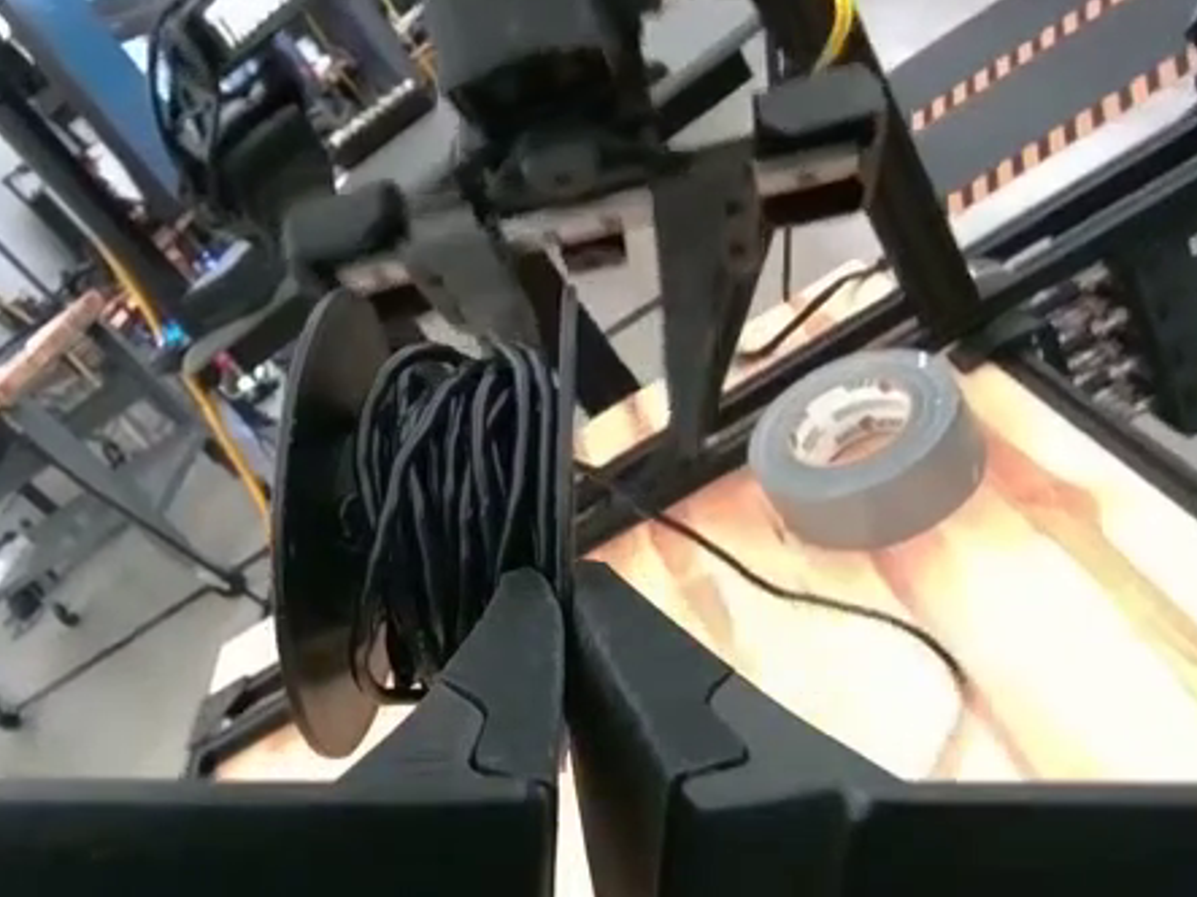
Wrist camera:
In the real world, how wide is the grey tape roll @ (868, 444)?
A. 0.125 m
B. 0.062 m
A. 0.125 m

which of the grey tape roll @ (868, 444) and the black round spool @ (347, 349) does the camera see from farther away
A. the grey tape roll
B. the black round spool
A. the grey tape roll

